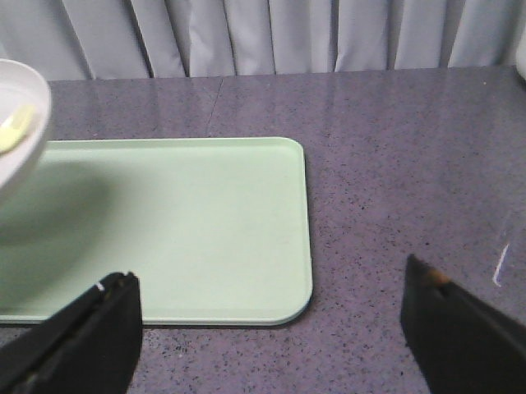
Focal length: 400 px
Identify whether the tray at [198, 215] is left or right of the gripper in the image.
Left
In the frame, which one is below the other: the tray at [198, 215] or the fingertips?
The fingertips
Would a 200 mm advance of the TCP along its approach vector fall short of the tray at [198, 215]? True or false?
True
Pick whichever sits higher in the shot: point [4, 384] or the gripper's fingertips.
The gripper's fingertips
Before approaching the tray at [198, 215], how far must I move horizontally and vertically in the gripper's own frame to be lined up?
Left by 67 mm; down by 98 mm
